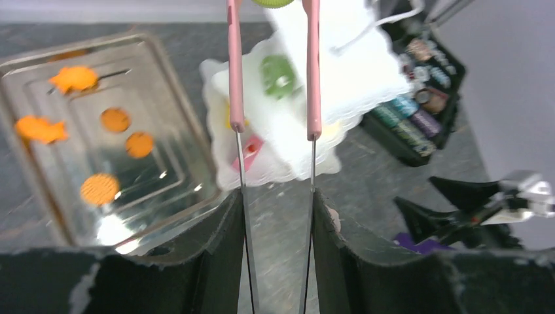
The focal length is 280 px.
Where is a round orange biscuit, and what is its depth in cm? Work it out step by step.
Pixel: (101, 186)
Edge pixels: (100, 173), (100, 205)
Span in pixels = 205 - 173 = 32 px
Actual span ≈ 5.0 cm
Depth = focal length × actual span / span in pixels = 280 × 5.0 / 32 = 43.8 cm
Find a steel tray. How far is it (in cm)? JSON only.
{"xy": [170, 194], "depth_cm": 47.3}
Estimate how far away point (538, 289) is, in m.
0.03
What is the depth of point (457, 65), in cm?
73.0
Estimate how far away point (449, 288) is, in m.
0.03
